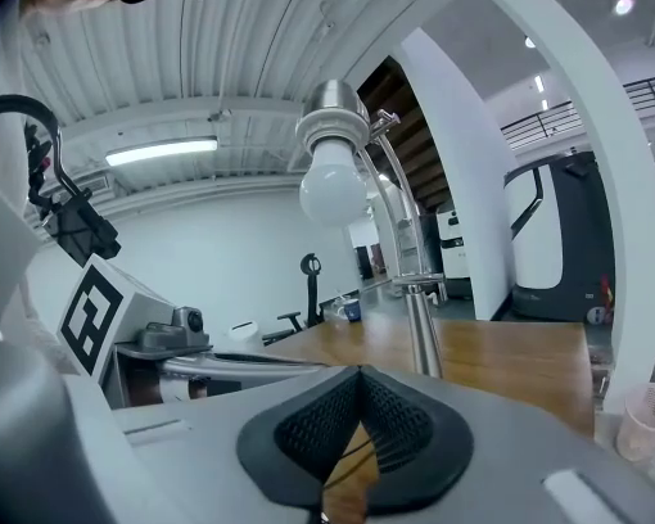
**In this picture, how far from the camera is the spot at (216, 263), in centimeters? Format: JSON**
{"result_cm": 291.2}

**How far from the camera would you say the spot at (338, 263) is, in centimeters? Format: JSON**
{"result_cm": 372.8}

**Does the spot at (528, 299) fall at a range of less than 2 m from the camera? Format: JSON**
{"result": true}

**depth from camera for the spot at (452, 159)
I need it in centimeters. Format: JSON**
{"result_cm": 98.9}

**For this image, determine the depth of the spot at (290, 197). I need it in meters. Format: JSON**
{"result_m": 3.525}

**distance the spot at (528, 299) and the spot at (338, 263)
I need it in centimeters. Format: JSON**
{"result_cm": 309.6}

